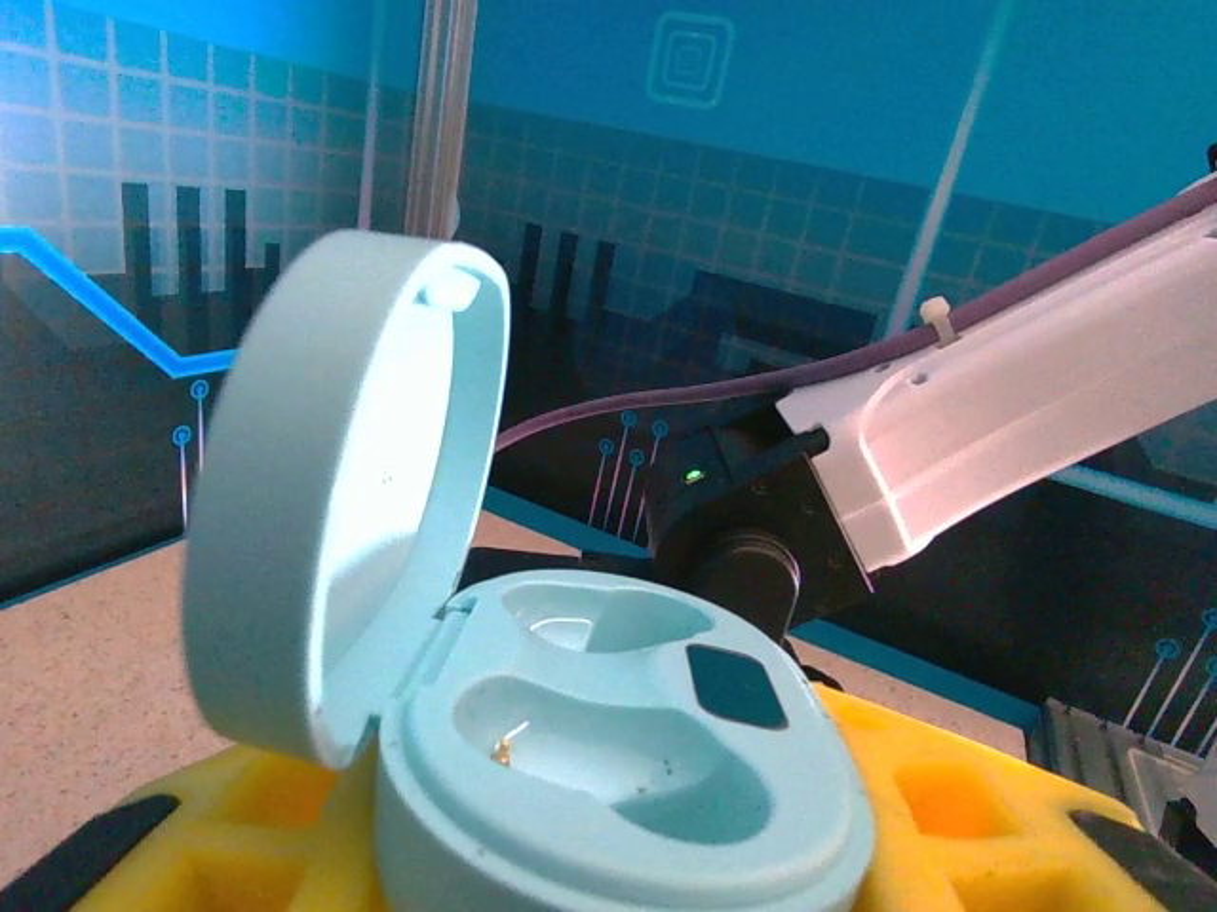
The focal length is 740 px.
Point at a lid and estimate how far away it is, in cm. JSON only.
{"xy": [339, 489], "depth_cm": 4.6}
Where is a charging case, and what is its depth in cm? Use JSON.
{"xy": [598, 741], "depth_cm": 6.3}
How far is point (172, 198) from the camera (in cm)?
56.9
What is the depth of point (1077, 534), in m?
0.620
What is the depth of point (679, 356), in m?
0.739
